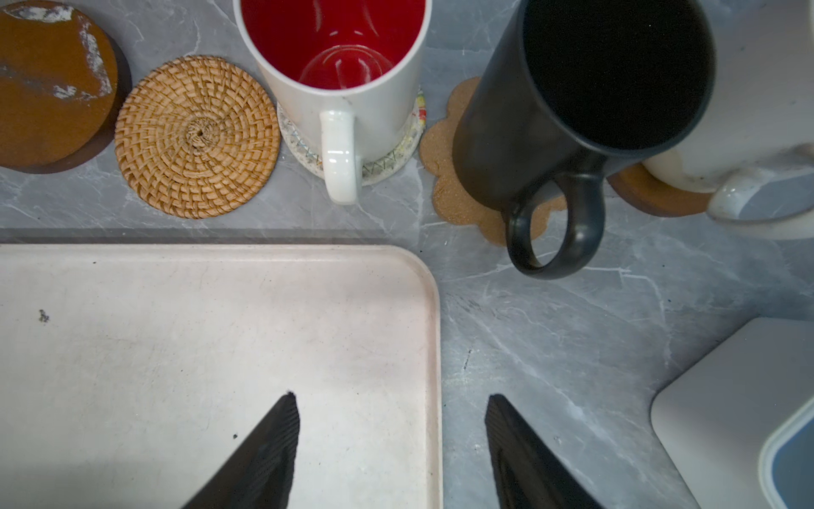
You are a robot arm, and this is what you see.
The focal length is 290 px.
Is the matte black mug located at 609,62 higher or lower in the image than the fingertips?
higher
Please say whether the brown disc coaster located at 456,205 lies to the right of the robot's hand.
yep
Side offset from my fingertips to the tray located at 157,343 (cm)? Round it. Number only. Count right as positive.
-15
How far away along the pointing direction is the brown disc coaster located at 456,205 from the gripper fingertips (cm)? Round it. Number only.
13
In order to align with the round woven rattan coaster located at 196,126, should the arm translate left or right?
left
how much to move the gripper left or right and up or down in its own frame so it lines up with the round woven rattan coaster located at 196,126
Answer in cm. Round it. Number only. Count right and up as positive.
-14, 7
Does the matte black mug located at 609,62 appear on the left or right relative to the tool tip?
right
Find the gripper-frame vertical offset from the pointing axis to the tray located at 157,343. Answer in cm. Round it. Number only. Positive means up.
-5
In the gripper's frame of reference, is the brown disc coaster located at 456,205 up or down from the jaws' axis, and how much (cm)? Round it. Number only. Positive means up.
2
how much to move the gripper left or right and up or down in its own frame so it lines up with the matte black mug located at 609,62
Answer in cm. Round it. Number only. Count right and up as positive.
11, 10
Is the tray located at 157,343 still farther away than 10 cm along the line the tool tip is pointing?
nope
